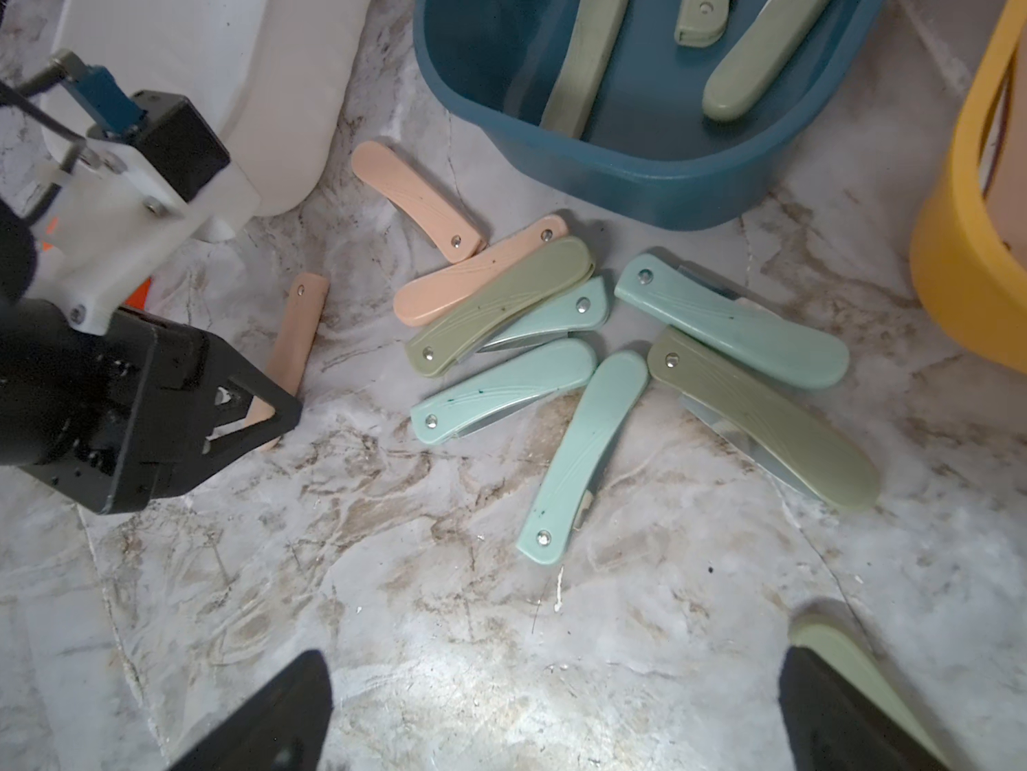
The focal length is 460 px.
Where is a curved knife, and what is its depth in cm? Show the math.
Location: (556, 368)
Edge pixels: (413, 429), (593, 352)
Size in pixels = sqrt((593 - 413)^2 + (429 - 352)^2) = 196 px
Actual size: about 9.6 cm
Depth = focal length * actual size / size in pixels = 460 * 9.6 / 196 = 22.5 cm
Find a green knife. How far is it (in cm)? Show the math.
Location: (579, 462)
Edge pixels: (536, 560), (631, 351)
Size in pixels = sqrt((631 - 536)^2 + (560 - 351)^2) = 230 px
Actual size: about 9.5 cm
Depth = focal length * actual size / size in pixels = 460 * 9.5 / 230 = 19.0 cm
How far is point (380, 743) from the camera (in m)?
0.23
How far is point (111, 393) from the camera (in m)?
0.17
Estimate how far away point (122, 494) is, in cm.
16.9
